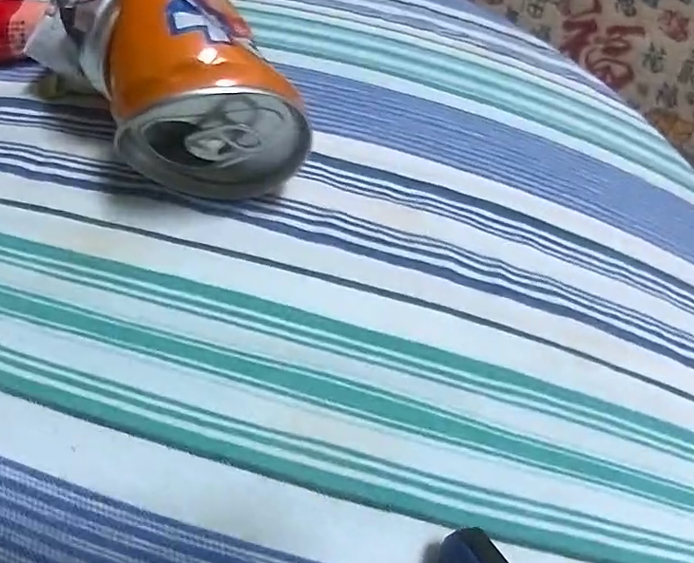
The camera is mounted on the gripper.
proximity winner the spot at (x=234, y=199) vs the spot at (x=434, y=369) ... spot at (x=434, y=369)
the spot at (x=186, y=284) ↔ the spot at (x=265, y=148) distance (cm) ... 4.3
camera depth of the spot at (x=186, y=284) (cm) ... 14.7
